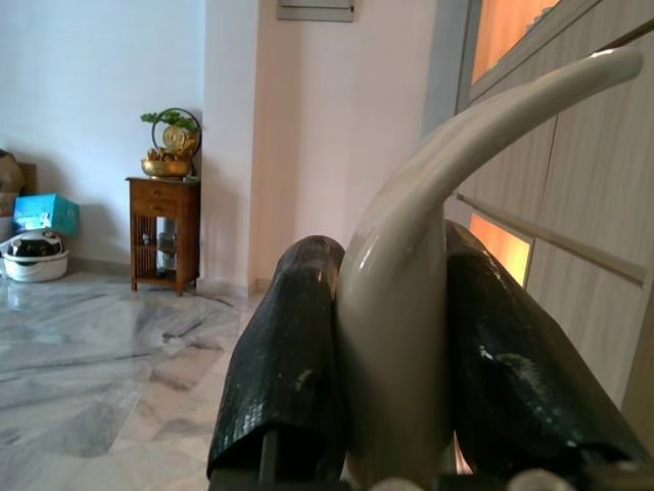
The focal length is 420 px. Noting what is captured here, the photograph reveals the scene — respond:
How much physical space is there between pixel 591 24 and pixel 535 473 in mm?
916

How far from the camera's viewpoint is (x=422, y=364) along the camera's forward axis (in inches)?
2.53

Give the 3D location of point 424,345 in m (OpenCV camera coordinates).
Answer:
(0.015, 0.016, 0.064)

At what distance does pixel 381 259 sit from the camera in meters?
0.063

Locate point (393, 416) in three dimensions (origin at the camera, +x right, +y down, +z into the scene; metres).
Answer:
(0.011, 0.028, 0.065)

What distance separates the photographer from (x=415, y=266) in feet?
0.208

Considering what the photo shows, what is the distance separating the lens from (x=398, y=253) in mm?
62

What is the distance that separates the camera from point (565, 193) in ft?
2.726

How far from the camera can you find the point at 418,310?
0.064m

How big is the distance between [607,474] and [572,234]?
32.90 inches

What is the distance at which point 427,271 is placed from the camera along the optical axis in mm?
64

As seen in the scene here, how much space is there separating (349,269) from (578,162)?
2.907ft

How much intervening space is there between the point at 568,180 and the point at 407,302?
0.905m

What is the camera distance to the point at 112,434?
1.283 m

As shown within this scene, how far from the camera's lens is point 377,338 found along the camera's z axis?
65 mm

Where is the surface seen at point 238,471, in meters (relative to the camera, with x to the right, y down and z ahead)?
(-0.015, 0.041, 0.074)
